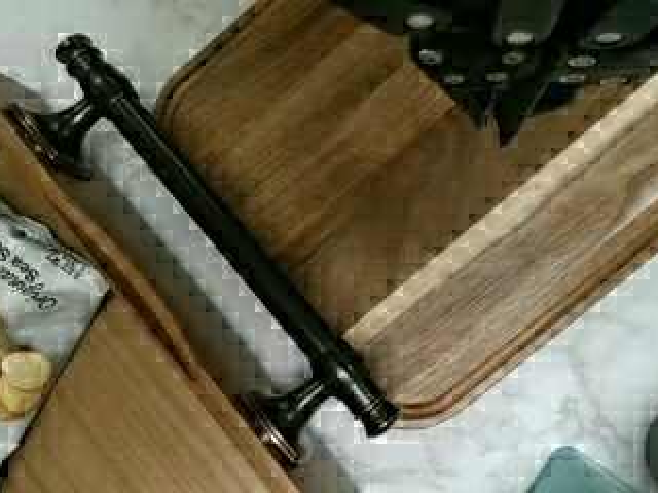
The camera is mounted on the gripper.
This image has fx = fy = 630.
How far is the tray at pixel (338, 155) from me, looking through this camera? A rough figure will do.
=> 0.45 m
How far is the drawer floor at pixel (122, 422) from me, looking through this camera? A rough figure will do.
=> 0.45 m
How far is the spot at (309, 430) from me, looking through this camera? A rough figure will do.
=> 0.45 m
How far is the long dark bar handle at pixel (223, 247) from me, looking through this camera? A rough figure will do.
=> 0.39 m
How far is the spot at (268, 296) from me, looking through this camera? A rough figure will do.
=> 0.38 m
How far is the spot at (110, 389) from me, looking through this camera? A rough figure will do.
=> 0.45 m
